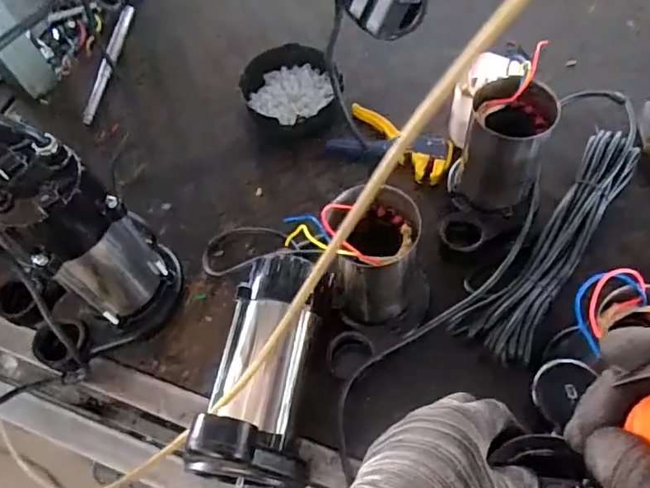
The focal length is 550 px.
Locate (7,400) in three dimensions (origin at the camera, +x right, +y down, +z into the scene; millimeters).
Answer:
(-343, 169, 613)

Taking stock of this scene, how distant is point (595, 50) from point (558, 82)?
0.312 feet

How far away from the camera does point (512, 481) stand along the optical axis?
33.0 centimetres

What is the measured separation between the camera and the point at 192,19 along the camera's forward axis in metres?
0.878

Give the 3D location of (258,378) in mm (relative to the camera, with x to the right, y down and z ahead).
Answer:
(-66, 135, 552)

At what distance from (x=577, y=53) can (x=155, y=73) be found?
63.7 cm

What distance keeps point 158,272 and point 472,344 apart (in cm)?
35.7

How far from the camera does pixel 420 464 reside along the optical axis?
31.6 centimetres

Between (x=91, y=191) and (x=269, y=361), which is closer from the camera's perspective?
(x=91, y=191)

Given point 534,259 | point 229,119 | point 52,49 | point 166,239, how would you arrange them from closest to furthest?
point 534,259 < point 166,239 < point 229,119 < point 52,49

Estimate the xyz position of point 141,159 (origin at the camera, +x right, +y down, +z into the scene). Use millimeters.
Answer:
(-257, -119, 785)

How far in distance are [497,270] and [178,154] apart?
472mm

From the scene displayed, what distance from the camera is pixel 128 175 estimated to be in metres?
0.768

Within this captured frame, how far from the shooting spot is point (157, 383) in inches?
25.47

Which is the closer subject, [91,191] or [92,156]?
[91,191]

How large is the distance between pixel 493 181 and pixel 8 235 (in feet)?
1.620

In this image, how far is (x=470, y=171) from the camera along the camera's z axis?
65.1 centimetres

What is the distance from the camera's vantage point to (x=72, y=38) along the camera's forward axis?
912 millimetres

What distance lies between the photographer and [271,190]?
0.769 m

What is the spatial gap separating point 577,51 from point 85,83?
75.3cm

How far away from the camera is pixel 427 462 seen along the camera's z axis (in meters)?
0.315

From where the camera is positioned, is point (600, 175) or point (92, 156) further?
point (92, 156)

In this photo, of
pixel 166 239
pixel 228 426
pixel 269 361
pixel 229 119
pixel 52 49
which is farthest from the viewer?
pixel 52 49
